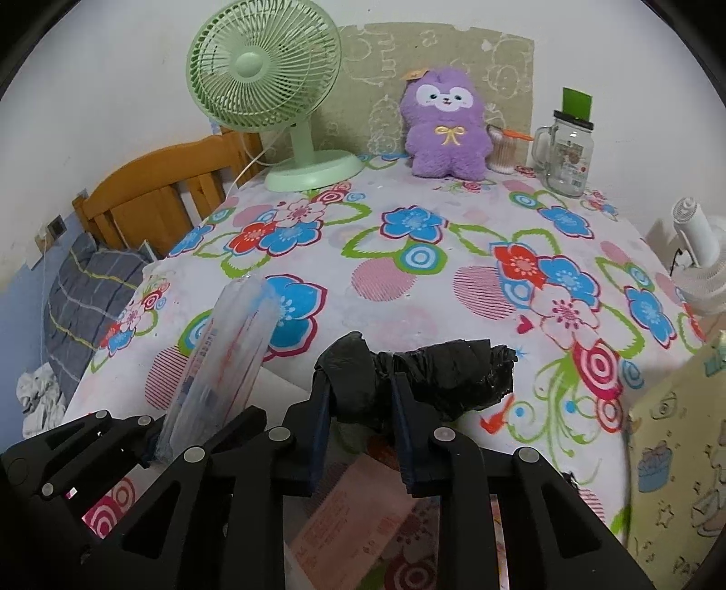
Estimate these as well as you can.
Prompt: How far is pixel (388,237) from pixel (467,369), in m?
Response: 0.185 m

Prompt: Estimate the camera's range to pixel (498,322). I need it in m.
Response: 0.188 m

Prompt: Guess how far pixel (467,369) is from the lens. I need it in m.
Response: 0.119 m

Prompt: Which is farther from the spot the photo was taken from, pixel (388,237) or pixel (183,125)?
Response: pixel (183,125)

